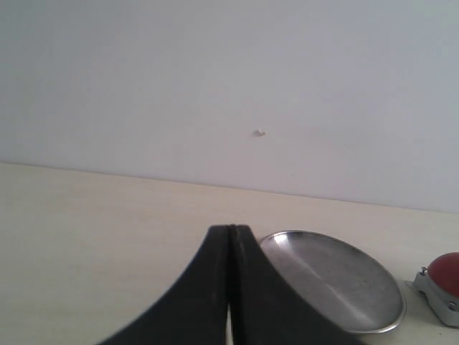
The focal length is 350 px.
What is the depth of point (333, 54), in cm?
66.0
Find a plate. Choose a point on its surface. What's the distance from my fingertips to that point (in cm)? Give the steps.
Where the fingertips would meet: pixel (232, 250), depth ~ 12.0 cm
Plate: pixel (337, 276), depth ~ 49.8 cm
Ahead = object depth - fingertip depth = 49.8 - 12.0 = 37.8 cm
Right of the fingertips ~ 15.1 cm
Down from the fingertips ~ 13.6 cm
Total distance = sqrt(ahead**2 + right**2 + down**2) = sqrt(37.8**2 + 15.1**2 + 13.6**2) = 42.9 cm
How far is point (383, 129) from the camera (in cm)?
72.2
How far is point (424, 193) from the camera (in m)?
0.79
